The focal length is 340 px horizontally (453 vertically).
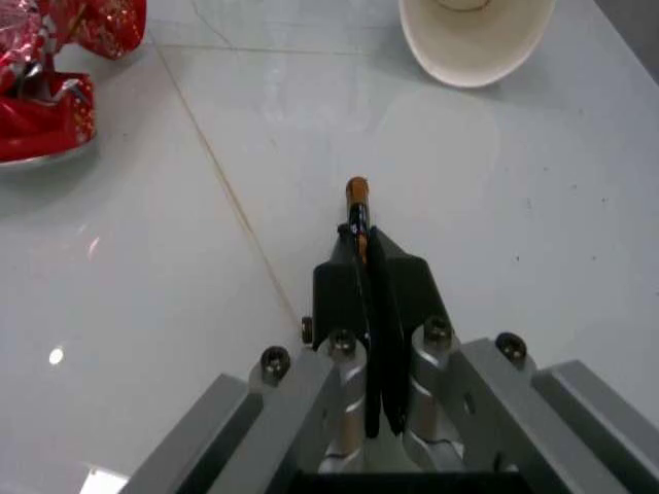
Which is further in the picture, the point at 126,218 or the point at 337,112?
the point at 337,112

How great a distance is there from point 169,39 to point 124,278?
0.15 m

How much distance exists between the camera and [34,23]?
13.2 cm

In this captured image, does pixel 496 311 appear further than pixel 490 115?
No

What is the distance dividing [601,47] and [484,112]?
0.468ft

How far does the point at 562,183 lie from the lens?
6.22 inches

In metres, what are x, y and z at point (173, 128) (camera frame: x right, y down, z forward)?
(-0.076, -0.045, 0.163)

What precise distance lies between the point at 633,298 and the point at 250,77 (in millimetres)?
196

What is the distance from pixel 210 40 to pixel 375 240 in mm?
167

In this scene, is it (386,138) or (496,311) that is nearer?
(496,311)

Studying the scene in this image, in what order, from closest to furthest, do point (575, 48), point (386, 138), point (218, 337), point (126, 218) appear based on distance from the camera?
point (218, 337)
point (126, 218)
point (386, 138)
point (575, 48)

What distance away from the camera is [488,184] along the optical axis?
15.4 centimetres

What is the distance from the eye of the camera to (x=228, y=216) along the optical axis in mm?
134

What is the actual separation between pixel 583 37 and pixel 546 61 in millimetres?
60

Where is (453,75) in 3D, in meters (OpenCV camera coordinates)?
(0.079, -0.081, 0.207)

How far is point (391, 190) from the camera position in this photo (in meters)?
0.15

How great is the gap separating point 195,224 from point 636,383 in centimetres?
15.8

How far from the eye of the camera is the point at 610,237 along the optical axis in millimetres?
140

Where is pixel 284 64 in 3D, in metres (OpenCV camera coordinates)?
(-0.027, -0.085, 0.204)

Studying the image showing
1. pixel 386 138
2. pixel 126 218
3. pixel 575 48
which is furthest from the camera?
pixel 575 48

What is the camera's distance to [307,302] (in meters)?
0.12

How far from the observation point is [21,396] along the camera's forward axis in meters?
0.09

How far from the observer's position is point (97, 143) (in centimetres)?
15.3
